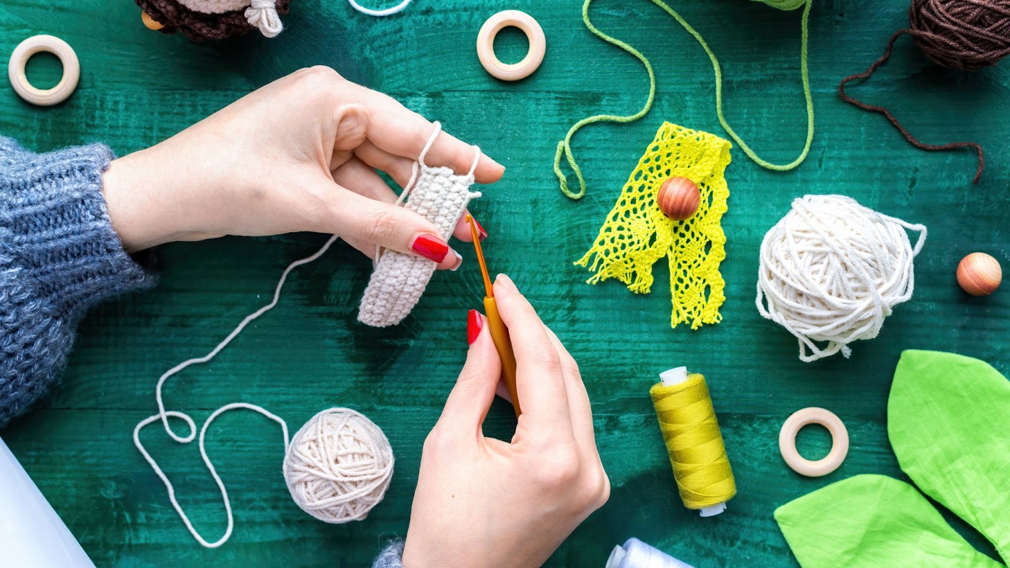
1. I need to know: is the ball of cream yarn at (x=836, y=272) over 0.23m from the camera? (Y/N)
Y
